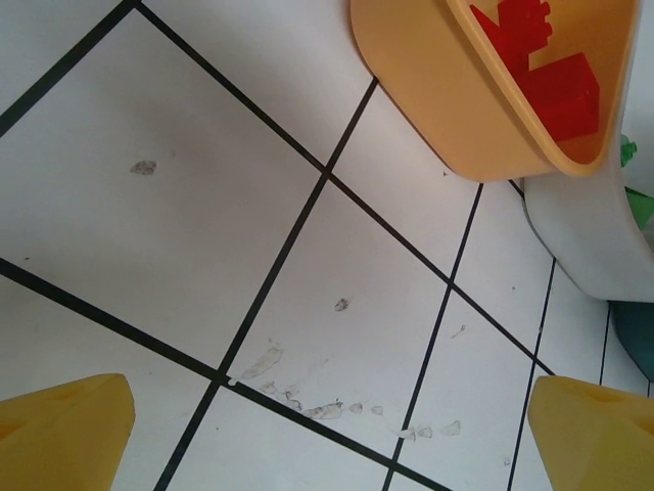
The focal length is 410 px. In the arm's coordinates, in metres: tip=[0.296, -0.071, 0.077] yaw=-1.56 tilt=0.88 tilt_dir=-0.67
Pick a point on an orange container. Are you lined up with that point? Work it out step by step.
Orange container: pixel (450, 92)
Spot straight below the gripper: (217, 367)
Gap right in the picture ≈ 0.090 m
Gap up in the picture ≈ 0.122 m
Picture right, in the arm's axes = (cos(yaw), sin(yaw)) = (cos(-1.56), sin(-1.56)) = (0.011, -1.000)
Picture up, in the arm's axes = (-sin(yaw), cos(yaw)) = (1.000, 0.011)
Move = gap right × picture right + gap up × picture up = 0.090 × (0.011, -1.000) + 0.122 × (1.000, 0.011) = (0.123, -0.089) m
Goal = tip + move = (0.296, -0.071) + (0.123, -0.089) = (0.419, -0.160) m
Distance to move = √(0.123² + (-0.089)²) = 0.152 m
Lined up (within 0.02 m)? 0.152 ≥ 0.02, so no
